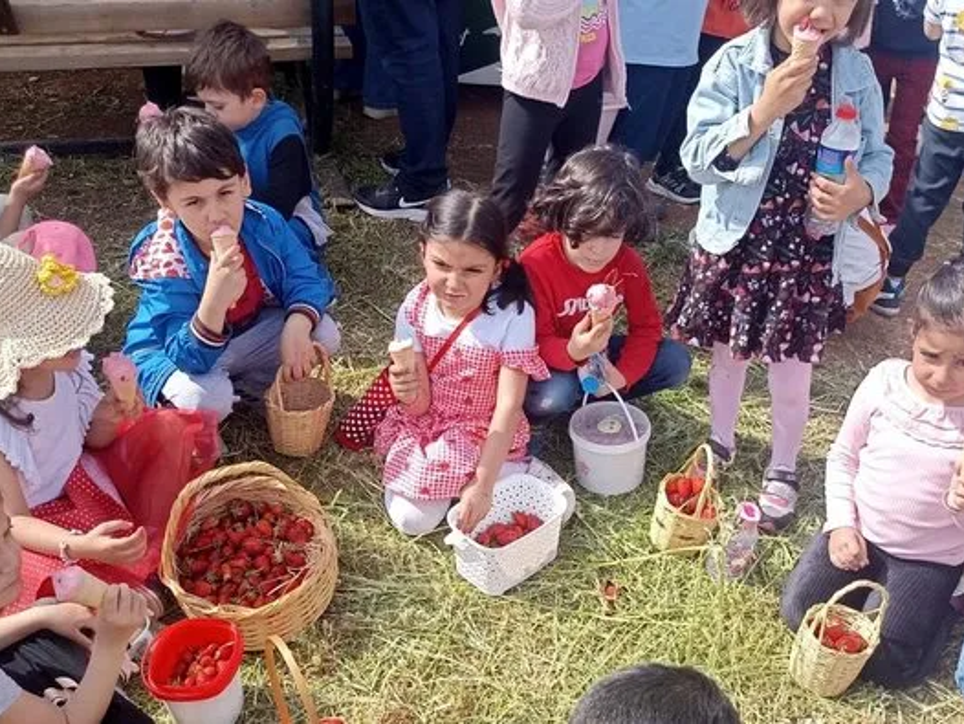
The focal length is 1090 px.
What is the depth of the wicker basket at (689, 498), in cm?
371.1
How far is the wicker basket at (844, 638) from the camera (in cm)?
321.3
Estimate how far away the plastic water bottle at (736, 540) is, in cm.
363.3
